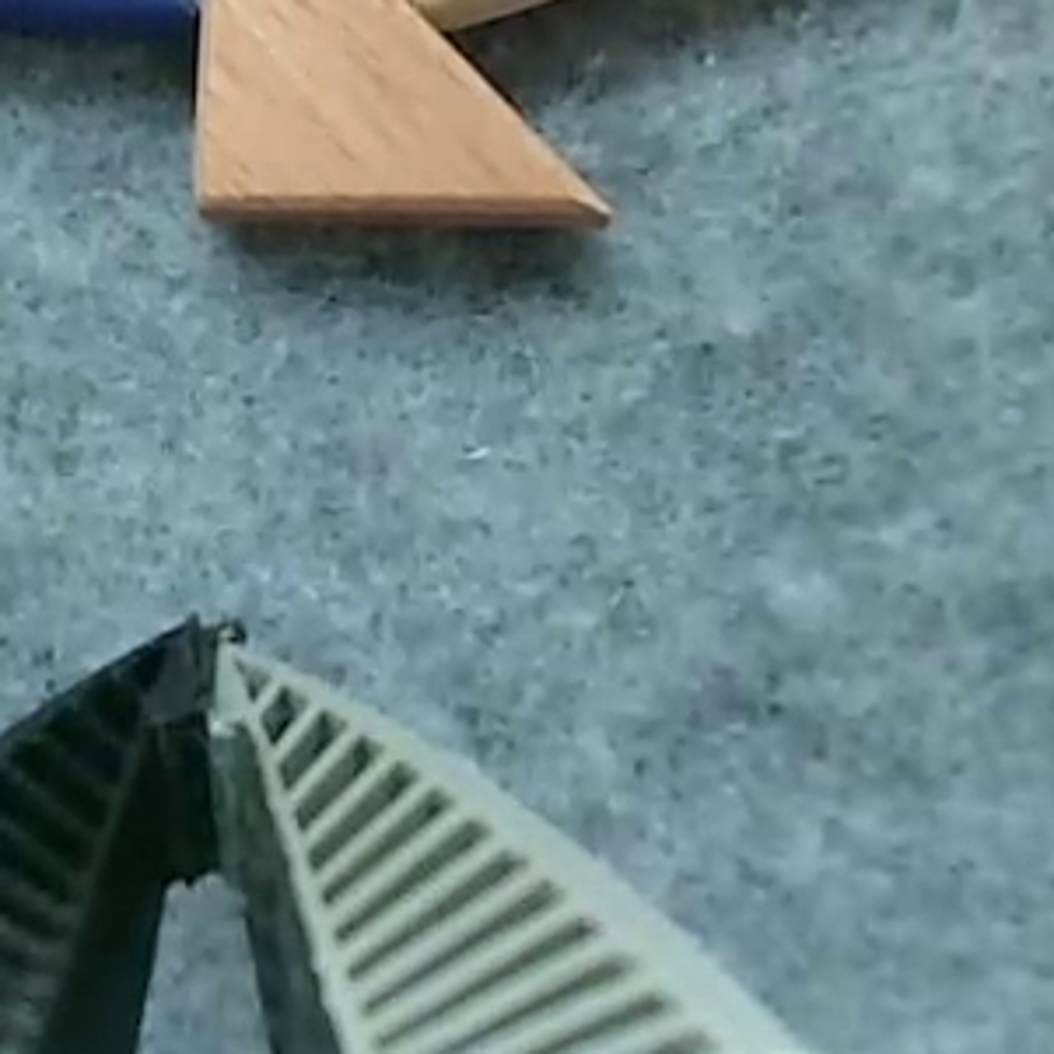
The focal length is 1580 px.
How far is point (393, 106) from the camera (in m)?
0.129
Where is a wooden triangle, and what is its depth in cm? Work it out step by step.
Pixel: (351, 92)
Opposite edges: (208, 215), (416, 12)
Size in pixels = √((416 - 208)² + (215 - 12)²) = 291 px
Actual size ≈ 2.4 cm
Distance = focal length · actual size / size in pixels = 1580 · 2.4 / 291 = 13.0 cm
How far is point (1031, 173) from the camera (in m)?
0.131
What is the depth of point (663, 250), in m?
0.134
